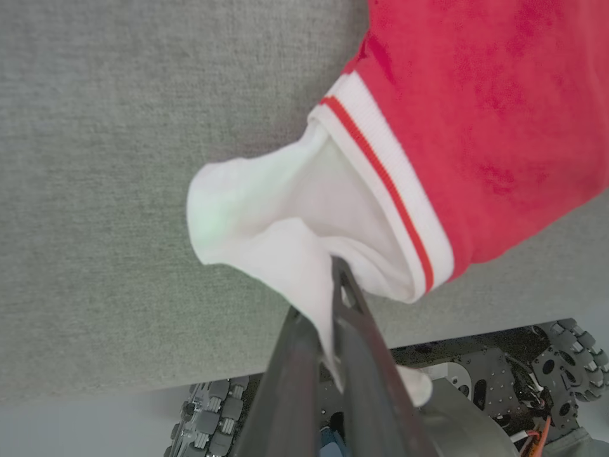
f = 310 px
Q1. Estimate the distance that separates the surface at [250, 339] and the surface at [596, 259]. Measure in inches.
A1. Estimated: 7.8 inches.

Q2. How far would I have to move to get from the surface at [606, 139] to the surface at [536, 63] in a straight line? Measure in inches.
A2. approx 1.6 inches

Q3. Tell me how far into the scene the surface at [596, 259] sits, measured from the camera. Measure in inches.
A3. About 6.4 inches from the camera.

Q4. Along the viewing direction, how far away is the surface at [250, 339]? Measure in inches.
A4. 5.8 inches from the camera.

